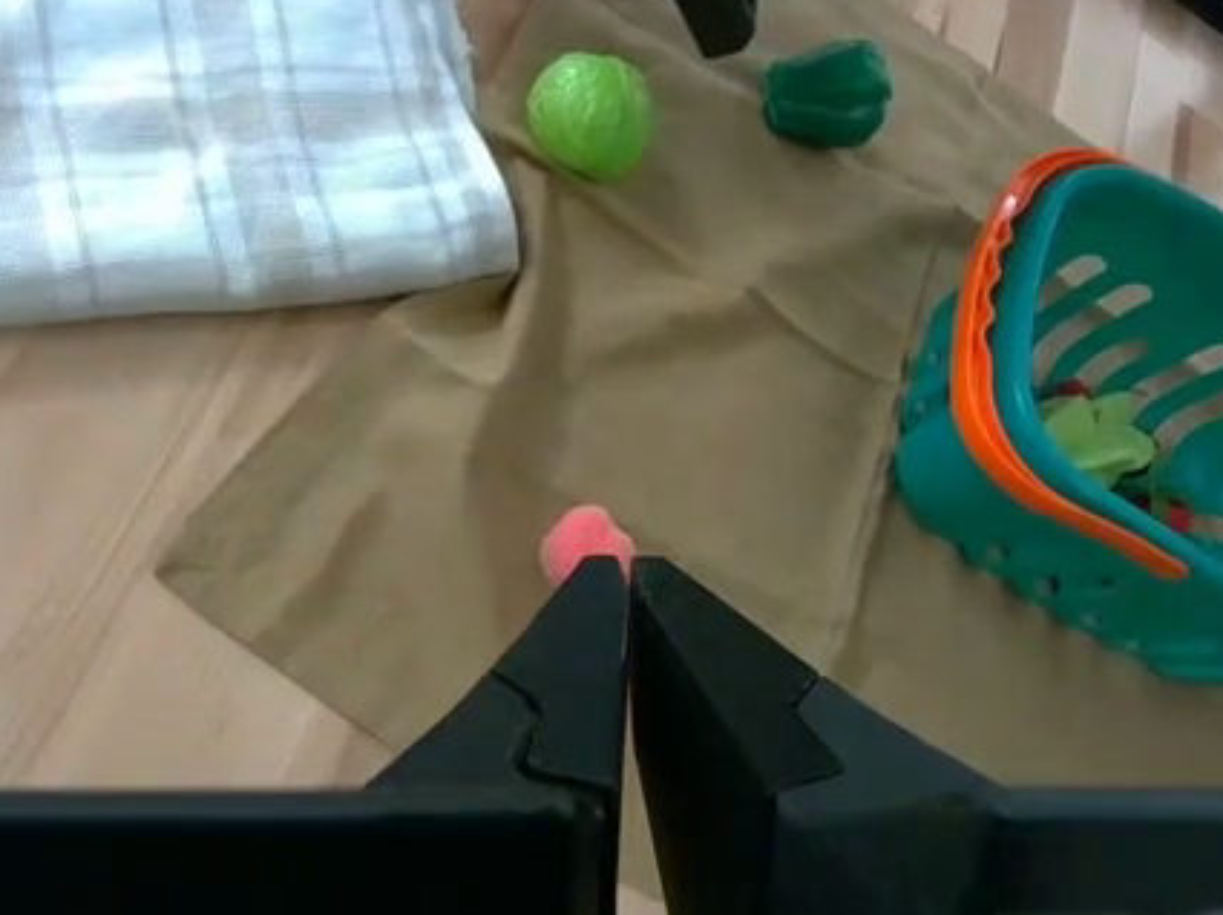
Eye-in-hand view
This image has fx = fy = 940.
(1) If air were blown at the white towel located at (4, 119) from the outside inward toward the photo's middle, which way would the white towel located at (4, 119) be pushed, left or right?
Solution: right
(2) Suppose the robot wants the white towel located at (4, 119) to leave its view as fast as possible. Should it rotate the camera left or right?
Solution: right
